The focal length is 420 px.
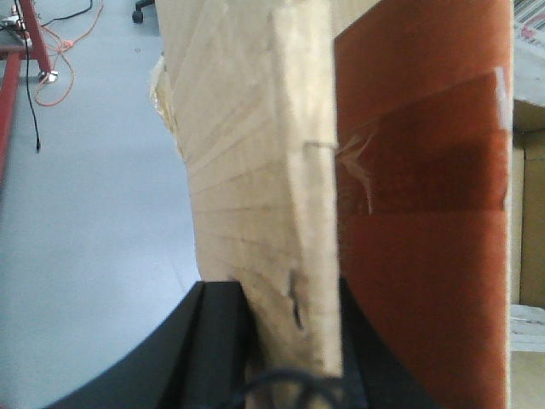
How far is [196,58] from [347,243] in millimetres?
140

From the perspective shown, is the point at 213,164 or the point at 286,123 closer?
the point at 286,123

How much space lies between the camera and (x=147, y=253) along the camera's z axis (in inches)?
54.79

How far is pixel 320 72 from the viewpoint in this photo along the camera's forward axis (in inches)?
3.04

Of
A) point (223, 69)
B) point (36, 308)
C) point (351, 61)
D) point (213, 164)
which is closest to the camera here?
point (223, 69)

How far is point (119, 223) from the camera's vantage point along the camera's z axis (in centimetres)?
139.4

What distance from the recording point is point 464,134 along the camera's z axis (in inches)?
5.70

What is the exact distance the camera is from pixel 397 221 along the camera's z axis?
19.3 cm

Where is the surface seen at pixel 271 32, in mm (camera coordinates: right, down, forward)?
(1, -29, 80)

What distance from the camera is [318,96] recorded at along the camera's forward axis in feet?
0.254

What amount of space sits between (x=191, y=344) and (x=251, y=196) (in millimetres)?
40

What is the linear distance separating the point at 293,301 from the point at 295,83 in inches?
1.65

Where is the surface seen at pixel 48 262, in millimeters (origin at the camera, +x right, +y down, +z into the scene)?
(-665, 235, 1306)

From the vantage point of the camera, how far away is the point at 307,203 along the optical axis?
80 mm

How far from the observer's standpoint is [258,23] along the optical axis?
8.7 centimetres

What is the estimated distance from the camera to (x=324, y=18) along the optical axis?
0.076m

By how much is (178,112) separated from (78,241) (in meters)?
1.255

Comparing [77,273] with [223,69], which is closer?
[223,69]

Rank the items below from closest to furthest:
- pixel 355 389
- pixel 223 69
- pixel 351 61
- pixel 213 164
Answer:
pixel 355 389 < pixel 223 69 < pixel 213 164 < pixel 351 61

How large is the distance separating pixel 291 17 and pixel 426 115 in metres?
0.108

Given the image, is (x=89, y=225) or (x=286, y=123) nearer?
(x=286, y=123)

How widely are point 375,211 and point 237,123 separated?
0.122 metres

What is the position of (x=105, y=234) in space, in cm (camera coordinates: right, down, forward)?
(-51.6, 15.6, 137.3)
